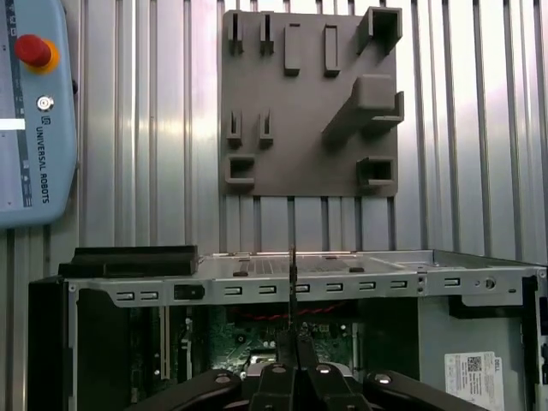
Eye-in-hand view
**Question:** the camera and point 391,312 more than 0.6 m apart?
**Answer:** no

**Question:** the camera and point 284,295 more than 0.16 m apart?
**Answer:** yes

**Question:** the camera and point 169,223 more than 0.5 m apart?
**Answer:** no

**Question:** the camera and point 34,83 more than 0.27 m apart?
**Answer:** yes

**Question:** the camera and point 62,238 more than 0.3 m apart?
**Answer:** yes

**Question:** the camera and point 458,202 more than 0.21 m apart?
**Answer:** yes

